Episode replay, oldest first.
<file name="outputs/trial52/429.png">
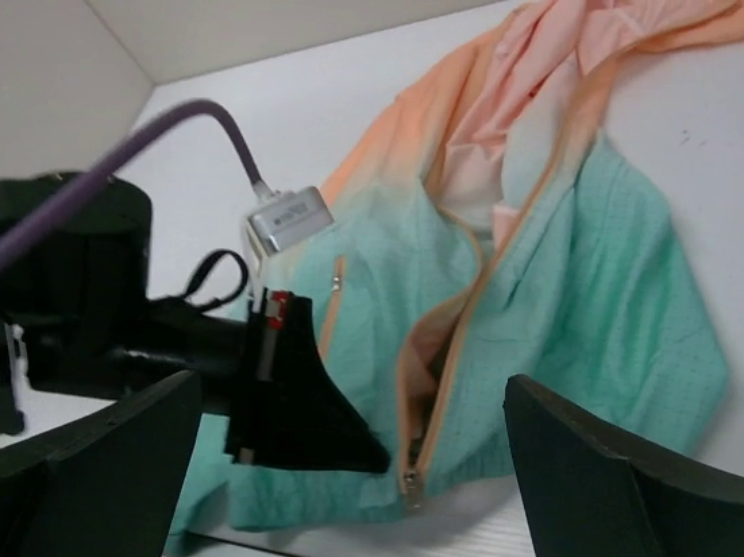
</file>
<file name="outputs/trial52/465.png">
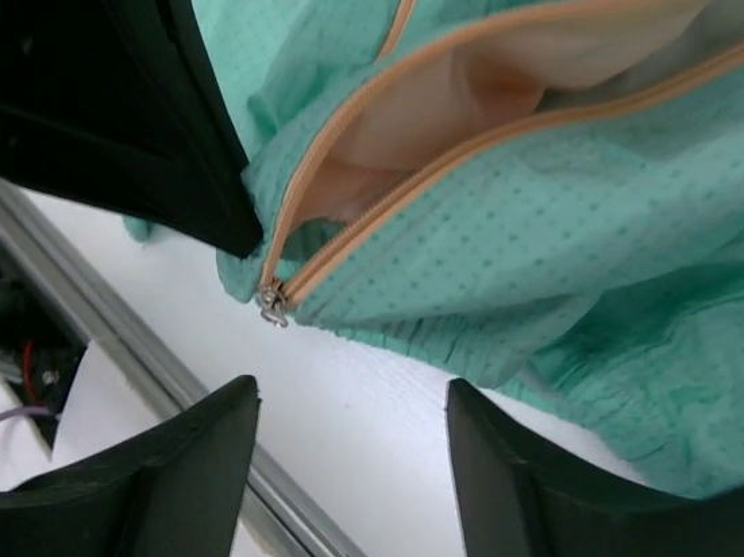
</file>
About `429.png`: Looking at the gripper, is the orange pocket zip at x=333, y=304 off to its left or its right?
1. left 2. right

1. left

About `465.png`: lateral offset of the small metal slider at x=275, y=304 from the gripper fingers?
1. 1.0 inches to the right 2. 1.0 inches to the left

2. 1.0 inches to the left

